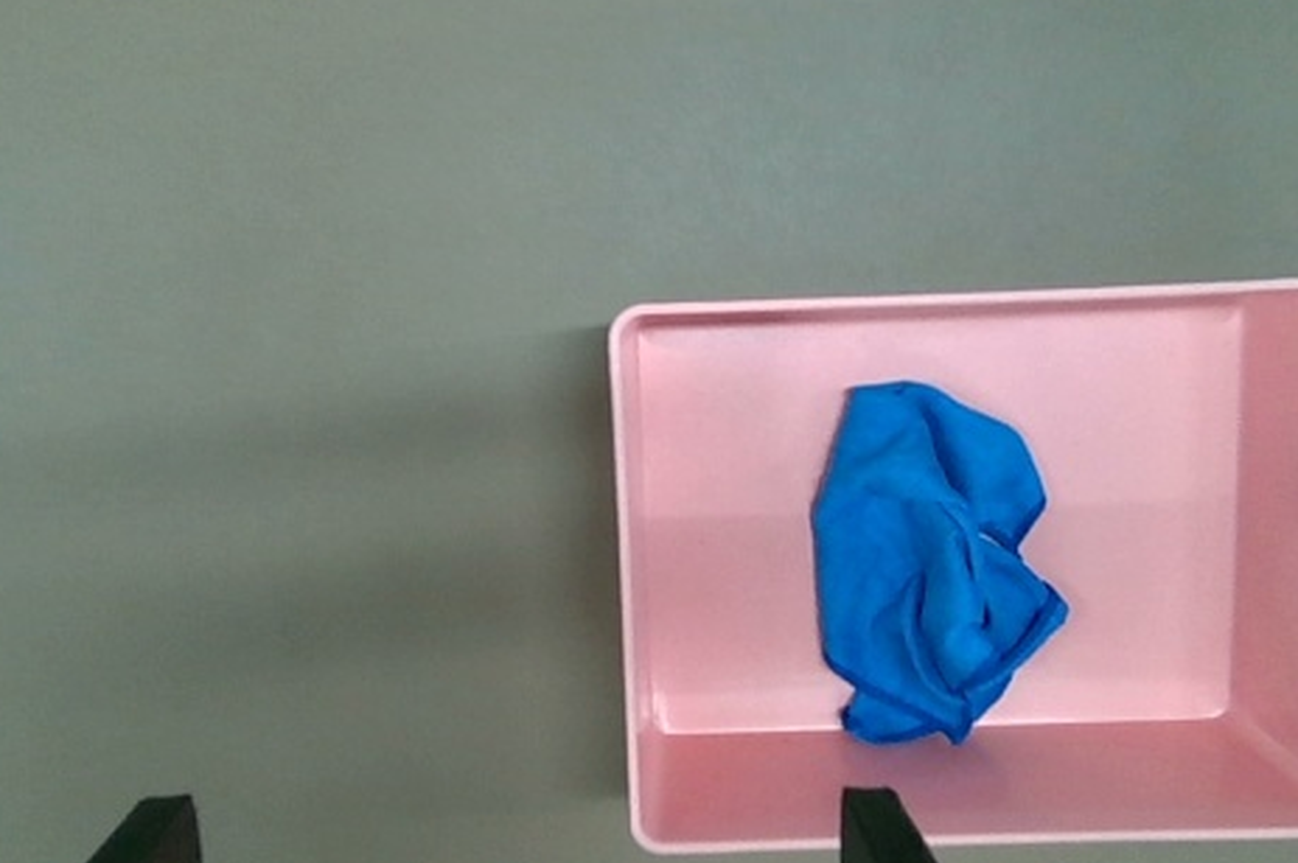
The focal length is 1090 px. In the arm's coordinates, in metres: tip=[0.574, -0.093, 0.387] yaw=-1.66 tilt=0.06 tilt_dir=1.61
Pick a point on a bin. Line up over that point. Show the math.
Bin: at (1010, 805)
Going straight down, the gripper lands at: (611, 440)
Error right in the image ≈ 0.179 m
Error up in the image ≈ -0.156 m
Image right, in the arm's axes = (cos(yaw), sin(yaw)) = (cos(-1.66), sin(-1.66)) = (-0.089, -0.996)
Image up, in the arm's axes = (-sin(yaw), cos(yaw)) = (0.996, -0.089)
Move = error right * image right + error up * image up = 0.179 * (-0.089, -0.996) + (-0.156) * (0.996, -0.089) = (-0.171, -0.164) m
New position = tip + move = (0.574, -0.093) + (-0.171, -0.164) = (0.403, -0.257) m
Length of the move = sqrt((-0.171)^2 + (-0.164)^2) = 0.237 m
Already lined up (within 0.02 m)? 0.237 >= 0.02, so no
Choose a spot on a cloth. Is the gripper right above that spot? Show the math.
Cloth: at (932, 558)
Going straight down, the gripper lands at: (611, 440)
Error right in the image ≈ 0.151 m
Error up in the image ≈ -0.053 m
Image right, in the arm's axes = (cos(yaw), sin(yaw)) = (cos(-1.66), sin(-1.66)) = (-0.089, -0.996)
Image up, in the arm's axes = (-sin(yaw), cos(yaw)) = (0.996, -0.089)
Move = error right * image right + error up * image up = 0.151 * (-0.089, -0.996) + (-0.053) * (0.996, -0.089) = (-0.066, -0.146) m
New position = tip + move = (0.574, -0.093) + (-0.066, -0.146) = (0.508, -0.239) m
Length of the move = sqrt((-0.066)^2 + (-0.146)^2) = 0.160 m
Lined up (within 0.02 m)? 0.160 >= 0.02, so no
